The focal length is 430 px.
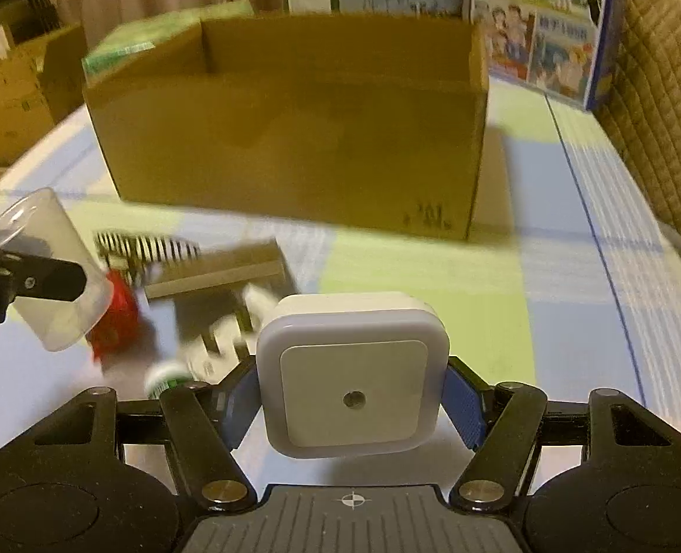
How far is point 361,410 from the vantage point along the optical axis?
0.132 metres

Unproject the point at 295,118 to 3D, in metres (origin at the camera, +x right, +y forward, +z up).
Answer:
(-0.031, 0.287, 0.108)

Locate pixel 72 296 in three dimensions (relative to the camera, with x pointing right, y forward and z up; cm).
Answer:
(-12.3, 17.5, -1.0)

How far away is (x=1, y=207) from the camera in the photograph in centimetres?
42.0

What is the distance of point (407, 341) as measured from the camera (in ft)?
0.406

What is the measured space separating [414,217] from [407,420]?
21.4 centimetres

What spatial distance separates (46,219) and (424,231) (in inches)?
10.23

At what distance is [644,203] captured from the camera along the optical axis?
363 millimetres

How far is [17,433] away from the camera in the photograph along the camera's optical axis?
0.219 metres

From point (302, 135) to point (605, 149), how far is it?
1.234ft

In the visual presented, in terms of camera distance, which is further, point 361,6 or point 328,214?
point 361,6

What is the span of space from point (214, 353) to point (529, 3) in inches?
23.25

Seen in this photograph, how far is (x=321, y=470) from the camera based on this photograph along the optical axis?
21.3 centimetres

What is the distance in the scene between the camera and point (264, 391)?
126 mm

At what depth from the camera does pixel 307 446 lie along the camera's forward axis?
0.136 meters

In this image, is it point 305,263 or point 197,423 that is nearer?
point 197,423

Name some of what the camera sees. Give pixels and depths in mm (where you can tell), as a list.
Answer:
- white square night-light plug [353,372]: 126 mm
- small green-capped jar [165,376]

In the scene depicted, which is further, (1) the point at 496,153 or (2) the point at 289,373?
(1) the point at 496,153
